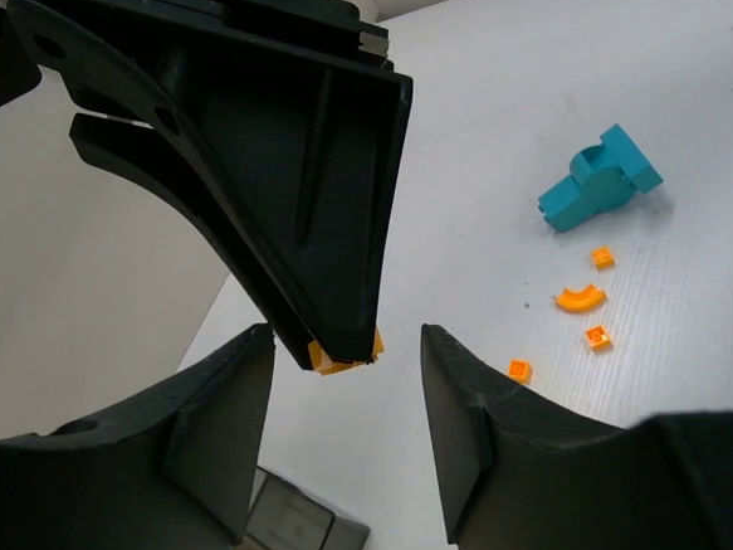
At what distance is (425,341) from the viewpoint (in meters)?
0.131

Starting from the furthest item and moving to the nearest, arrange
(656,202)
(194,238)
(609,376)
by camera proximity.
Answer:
(194,238) > (656,202) > (609,376)

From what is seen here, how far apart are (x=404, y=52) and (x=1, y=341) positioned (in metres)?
0.731

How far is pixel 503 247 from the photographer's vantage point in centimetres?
52.5

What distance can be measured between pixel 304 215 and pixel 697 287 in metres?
0.393

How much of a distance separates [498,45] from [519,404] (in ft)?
2.429

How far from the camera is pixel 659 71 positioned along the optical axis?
0.535 meters

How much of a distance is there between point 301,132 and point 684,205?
0.431 m

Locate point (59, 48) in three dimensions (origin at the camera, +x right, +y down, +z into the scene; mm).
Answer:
(-79, -59, 126)

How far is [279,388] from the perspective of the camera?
59.8cm

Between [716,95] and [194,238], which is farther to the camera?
[194,238]

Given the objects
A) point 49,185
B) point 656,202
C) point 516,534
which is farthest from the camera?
point 49,185

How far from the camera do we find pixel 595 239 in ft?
1.547

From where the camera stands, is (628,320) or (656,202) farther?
(656,202)

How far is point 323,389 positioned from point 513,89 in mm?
452

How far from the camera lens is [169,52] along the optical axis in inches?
4.82

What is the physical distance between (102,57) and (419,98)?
2.239 feet

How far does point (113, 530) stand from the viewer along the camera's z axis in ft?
0.190

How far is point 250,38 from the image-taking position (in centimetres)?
12.6

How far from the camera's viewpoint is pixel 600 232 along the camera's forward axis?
0.473 metres

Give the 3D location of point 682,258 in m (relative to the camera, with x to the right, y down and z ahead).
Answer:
(0.269, -0.014, 0.419)

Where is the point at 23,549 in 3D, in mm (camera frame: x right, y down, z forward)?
(-32, 26, 45)

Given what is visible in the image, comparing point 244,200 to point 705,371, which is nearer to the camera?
point 244,200
